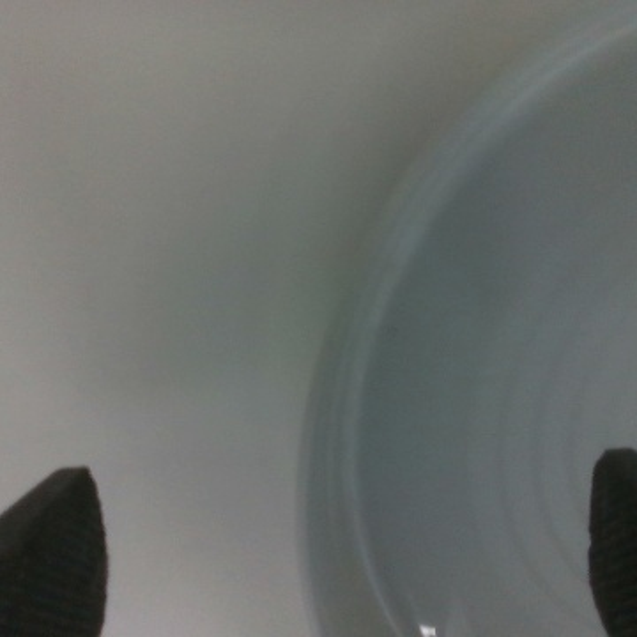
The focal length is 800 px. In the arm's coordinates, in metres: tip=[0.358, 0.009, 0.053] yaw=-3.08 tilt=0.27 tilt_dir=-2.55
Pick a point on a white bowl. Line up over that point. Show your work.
White bowl: at (627, 294)
Where the gripper would land: (323, 476)
Error right in the picture ≈ 0.055 m
Error up in the picture ≈ 0.028 m
Picture right, in the arm's axes = (cos(yaw), sin(yaw)) = (cos(-3.08), sin(-3.08)) = (-0.998, -0.062)
Picture up, in the arm's axes = (-sin(yaw), cos(yaw)) = (0.062, -0.998)
Move = error right × picture right + error up × picture up = 0.055 × (-0.998, -0.062) + 0.028 × (0.062, -0.998) = (-0.053, -0.031) m
Target = tip + move = (0.358, 0.009) + (-0.053, -0.031) = (0.305, -0.022) m
Distance to move = √((-0.053)² + (-0.031)²) = 0.061 m
Lined up to begin with (within 0.02 m)? 0.061 ≥ 0.02, so no
